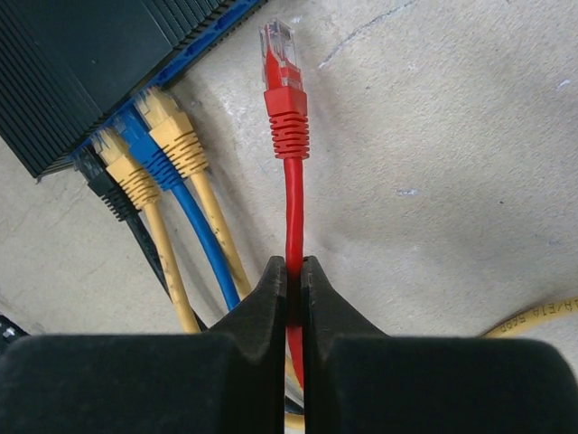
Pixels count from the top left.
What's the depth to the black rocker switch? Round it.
Can't see any black rocker switch.
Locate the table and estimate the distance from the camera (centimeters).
[497, 136], 13cm
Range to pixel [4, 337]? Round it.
28cm.
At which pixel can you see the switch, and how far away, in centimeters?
[80, 53], 14cm
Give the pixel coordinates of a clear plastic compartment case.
Not visible.
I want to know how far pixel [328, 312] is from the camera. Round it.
9cm.
